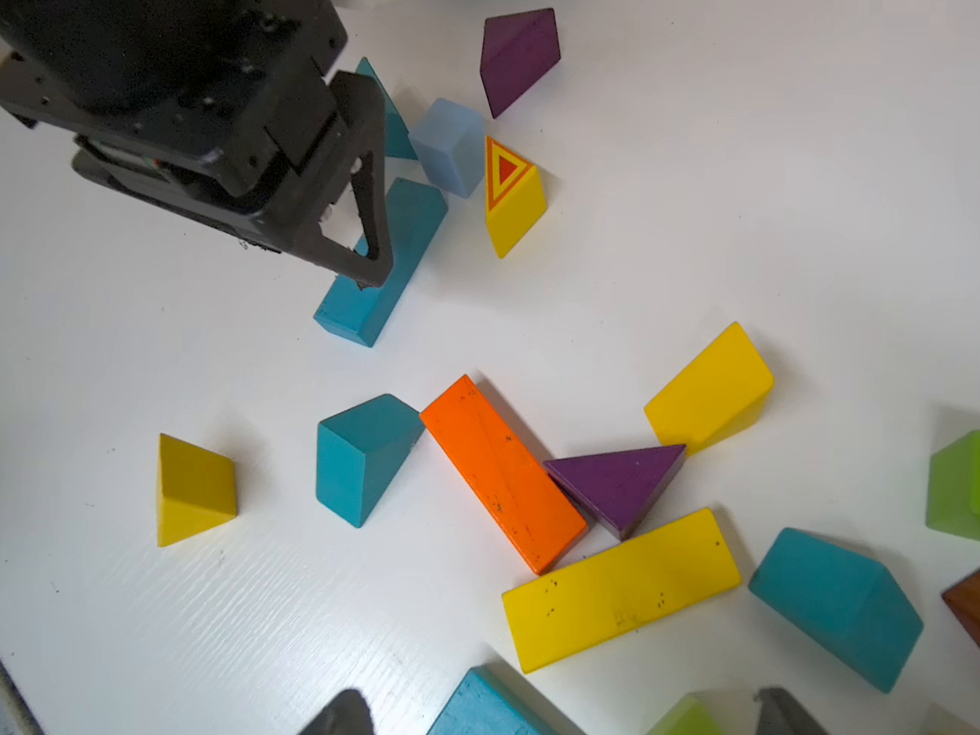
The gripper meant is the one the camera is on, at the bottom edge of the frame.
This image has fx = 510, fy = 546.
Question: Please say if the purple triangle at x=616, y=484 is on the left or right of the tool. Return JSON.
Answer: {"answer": "right"}

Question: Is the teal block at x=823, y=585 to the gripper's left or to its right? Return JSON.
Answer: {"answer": "right"}

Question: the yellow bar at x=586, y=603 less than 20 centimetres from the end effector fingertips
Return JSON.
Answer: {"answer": true}

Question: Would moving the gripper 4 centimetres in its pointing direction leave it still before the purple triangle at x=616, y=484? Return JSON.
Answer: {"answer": true}

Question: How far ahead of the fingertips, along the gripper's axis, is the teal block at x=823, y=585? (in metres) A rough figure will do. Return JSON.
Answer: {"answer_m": 0.08}

